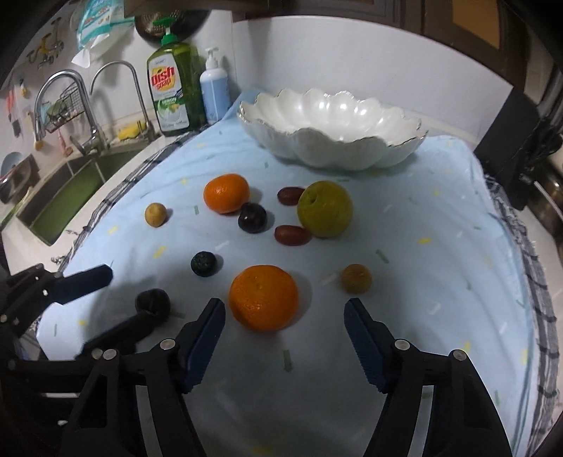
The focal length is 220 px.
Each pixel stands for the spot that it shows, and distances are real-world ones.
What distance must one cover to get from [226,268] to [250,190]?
0.10m

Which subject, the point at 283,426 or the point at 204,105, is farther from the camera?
the point at 204,105

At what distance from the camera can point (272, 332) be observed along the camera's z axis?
0.14 metres

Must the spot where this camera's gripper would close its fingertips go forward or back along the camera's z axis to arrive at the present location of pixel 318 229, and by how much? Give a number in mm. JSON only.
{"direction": "forward", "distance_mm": 45}

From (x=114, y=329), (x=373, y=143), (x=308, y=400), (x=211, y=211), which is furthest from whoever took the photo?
(x=211, y=211)

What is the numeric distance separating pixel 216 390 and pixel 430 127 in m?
0.56

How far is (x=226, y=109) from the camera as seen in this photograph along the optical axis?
0.40m

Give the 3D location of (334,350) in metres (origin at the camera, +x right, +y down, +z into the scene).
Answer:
(0.032, 0.071, 0.126)

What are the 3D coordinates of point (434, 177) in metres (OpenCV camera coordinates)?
(0.229, -0.098, 0.263)

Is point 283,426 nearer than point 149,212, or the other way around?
point 283,426

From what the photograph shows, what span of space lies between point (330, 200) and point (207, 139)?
29.6 centimetres

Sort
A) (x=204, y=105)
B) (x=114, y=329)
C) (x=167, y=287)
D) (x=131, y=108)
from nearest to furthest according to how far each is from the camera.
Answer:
(x=114, y=329) → (x=167, y=287) → (x=204, y=105) → (x=131, y=108)

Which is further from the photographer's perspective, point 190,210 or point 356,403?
point 190,210

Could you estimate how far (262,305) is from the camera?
12.0 centimetres

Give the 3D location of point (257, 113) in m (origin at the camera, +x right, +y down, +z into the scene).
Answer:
(-0.046, -0.215, 0.314)

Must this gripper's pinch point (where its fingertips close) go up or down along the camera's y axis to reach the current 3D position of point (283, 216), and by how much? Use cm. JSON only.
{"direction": "up", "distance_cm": 6.2}

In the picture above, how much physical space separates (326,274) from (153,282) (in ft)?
0.48

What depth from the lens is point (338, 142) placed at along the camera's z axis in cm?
19.3

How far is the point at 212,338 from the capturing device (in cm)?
9.0

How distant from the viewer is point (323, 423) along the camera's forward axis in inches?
3.67

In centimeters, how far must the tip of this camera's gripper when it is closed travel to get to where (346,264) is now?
6.6

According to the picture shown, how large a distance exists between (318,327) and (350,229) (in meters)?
0.10

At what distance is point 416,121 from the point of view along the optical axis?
0.839 feet

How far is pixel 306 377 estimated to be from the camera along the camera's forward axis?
0.377ft

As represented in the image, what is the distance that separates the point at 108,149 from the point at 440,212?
33.53 inches

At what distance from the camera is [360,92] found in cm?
35.7

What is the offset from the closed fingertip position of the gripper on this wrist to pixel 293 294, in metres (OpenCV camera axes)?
(0.005, -0.005, 0.000)
